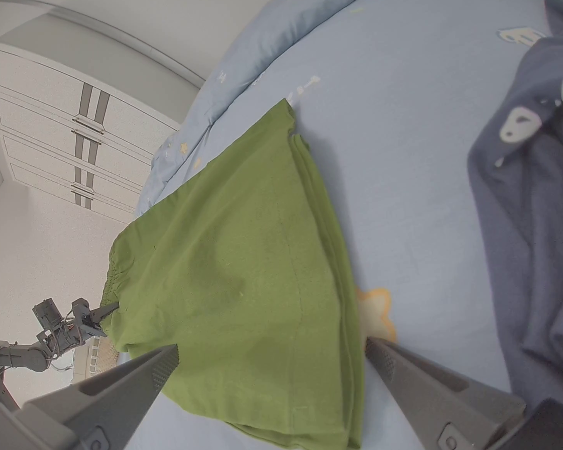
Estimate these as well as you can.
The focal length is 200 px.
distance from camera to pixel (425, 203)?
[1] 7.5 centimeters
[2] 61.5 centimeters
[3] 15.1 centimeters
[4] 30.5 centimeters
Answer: [1] 7.5 centimeters
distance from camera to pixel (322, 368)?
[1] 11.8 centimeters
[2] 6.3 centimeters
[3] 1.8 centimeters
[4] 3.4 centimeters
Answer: [2] 6.3 centimeters
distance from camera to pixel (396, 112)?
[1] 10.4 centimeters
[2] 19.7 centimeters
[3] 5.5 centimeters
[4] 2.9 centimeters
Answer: [1] 10.4 centimeters
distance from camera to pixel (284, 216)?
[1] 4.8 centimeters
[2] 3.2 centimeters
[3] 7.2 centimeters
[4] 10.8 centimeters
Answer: [4] 10.8 centimeters
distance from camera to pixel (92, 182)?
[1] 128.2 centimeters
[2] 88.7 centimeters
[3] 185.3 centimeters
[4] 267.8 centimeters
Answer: [1] 128.2 centimeters
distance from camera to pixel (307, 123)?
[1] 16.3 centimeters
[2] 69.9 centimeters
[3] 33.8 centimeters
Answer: [1] 16.3 centimeters
